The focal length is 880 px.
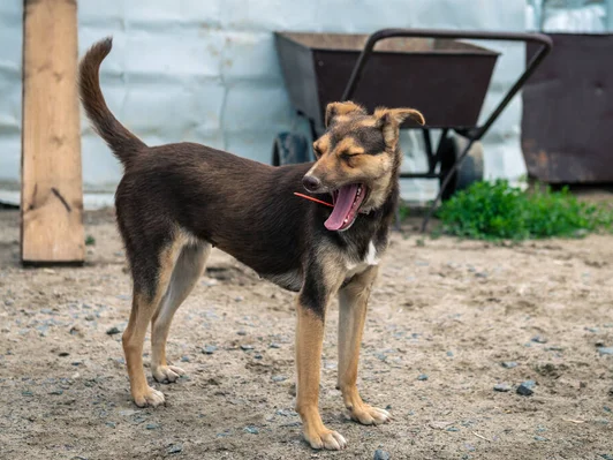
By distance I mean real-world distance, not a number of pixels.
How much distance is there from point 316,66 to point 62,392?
3.89 m

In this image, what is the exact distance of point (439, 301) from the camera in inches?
233

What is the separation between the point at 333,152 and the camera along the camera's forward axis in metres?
3.51

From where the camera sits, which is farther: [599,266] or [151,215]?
[599,266]

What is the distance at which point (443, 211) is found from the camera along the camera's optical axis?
8166 millimetres

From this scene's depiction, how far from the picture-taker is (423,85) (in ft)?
24.6

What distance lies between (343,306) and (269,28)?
512 cm

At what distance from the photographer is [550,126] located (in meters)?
9.97

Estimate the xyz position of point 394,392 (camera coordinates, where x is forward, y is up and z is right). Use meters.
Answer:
(4.39, -0.81, 0.44)

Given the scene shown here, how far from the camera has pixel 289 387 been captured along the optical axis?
441cm

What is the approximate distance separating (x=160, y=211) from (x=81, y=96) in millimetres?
757

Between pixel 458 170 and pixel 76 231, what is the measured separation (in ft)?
12.5

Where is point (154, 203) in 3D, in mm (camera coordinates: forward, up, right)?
(4085, 124, -709)

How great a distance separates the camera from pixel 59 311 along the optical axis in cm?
531

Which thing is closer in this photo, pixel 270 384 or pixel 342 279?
pixel 342 279

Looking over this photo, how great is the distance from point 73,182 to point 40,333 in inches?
59.8

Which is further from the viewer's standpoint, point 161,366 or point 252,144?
point 252,144

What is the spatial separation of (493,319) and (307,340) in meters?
2.20

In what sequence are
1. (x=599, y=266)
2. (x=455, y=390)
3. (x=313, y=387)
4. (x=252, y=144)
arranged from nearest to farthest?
(x=313, y=387), (x=455, y=390), (x=599, y=266), (x=252, y=144)

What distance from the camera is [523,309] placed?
18.9ft

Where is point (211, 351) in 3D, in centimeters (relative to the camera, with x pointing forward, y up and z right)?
(490, -68, -53)

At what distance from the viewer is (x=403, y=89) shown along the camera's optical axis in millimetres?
7465

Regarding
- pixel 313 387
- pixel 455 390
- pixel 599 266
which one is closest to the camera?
pixel 313 387
